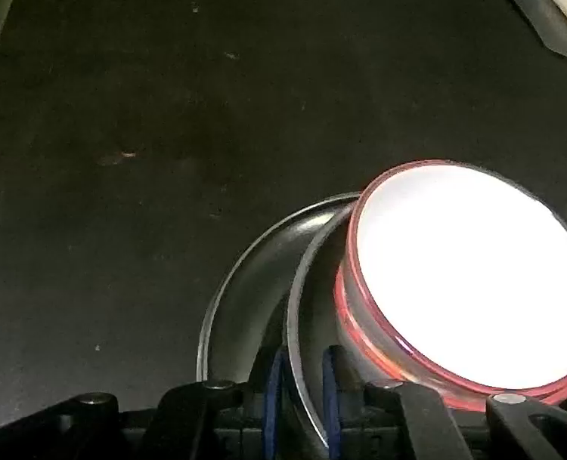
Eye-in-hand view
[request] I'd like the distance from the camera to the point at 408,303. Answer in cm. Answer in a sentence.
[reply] The estimated depth of the point at 408,303 from the camera is 14.4cm.
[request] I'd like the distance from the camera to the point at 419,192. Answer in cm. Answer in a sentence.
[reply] The estimated depth of the point at 419,192 from the camera is 16.9cm.
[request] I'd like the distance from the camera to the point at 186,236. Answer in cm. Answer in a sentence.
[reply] The estimated depth of the point at 186,236 from the camera is 24.0cm.
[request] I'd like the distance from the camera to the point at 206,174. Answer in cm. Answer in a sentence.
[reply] The estimated depth of the point at 206,174 from the camera is 26.2cm.
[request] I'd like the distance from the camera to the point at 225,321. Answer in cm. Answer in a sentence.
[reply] The estimated depth of the point at 225,321 from the camera is 18.7cm.
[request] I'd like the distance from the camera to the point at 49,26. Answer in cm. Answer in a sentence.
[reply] The estimated depth of the point at 49,26 from the camera is 30.7cm.
